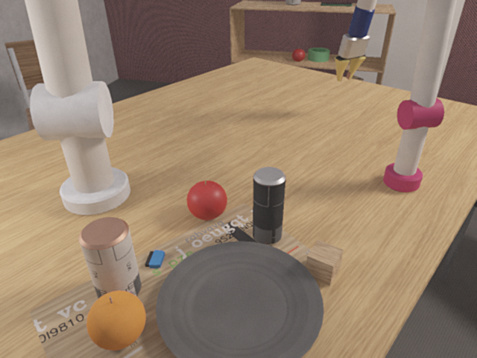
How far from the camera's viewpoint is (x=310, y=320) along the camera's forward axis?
50.5 cm

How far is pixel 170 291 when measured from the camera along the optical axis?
1.799 feet

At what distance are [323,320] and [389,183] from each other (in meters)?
0.383

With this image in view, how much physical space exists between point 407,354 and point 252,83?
3.869 feet

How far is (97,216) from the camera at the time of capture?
725 mm

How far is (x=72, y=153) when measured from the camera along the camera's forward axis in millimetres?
682

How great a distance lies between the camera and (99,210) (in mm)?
725

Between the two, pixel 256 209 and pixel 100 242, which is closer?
pixel 100 242

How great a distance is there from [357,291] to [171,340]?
28.4 centimetres

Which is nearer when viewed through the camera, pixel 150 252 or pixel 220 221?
pixel 150 252

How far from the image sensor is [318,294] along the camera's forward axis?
21.12 inches

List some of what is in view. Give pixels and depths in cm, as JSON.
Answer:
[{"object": "plug", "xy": [155, 259], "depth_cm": 61.3}, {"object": "block", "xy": [324, 262], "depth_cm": 55.8}]

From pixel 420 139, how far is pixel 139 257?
0.577m

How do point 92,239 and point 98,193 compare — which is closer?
point 92,239

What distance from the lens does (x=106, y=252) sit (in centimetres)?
48.5

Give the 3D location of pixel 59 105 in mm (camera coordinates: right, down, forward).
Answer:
(-304, -125, 627)

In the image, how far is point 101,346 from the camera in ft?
1.510

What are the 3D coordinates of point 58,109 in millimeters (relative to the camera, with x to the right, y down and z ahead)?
(-305, -118, 626)
